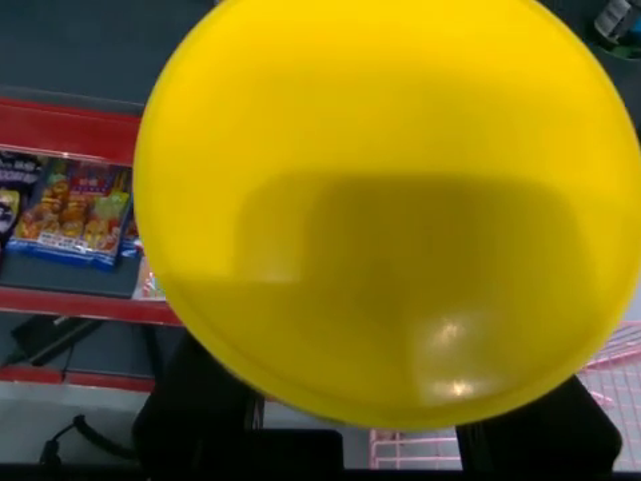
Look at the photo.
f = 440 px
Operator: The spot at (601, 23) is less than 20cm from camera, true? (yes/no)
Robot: No.
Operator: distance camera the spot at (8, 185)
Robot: 72.7cm.
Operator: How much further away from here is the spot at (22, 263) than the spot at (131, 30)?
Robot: 30.7cm.
